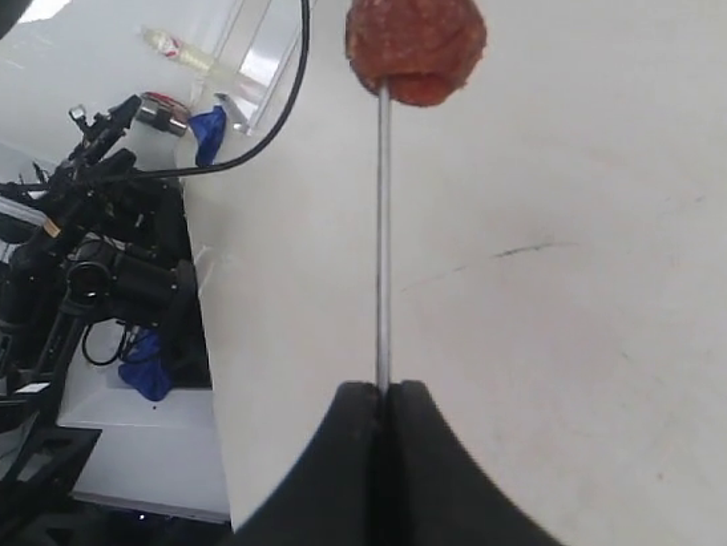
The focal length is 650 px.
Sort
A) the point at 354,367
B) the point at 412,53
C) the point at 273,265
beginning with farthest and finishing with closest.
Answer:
the point at 273,265 → the point at 354,367 → the point at 412,53

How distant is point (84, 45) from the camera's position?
2188 mm

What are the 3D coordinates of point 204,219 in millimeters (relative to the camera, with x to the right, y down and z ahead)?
(-299, -100, 1234)

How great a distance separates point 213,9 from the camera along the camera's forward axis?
7.099 feet

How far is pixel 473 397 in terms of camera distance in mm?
377

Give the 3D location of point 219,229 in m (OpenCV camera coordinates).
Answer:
(-0.237, -0.073, 1.087)

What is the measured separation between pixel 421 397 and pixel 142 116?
2295 millimetres

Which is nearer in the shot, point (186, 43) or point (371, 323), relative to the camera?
point (371, 323)

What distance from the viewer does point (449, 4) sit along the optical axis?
11.5 cm

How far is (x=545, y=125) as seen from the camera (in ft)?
1.340

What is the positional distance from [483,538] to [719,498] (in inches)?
8.38

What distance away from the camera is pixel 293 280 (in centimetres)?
70.5

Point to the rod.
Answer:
[382, 249]

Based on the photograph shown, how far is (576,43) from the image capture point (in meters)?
0.410

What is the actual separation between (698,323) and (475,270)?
163mm

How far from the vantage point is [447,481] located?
83 mm

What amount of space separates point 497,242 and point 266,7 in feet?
4.373

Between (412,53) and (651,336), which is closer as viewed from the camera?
(412,53)
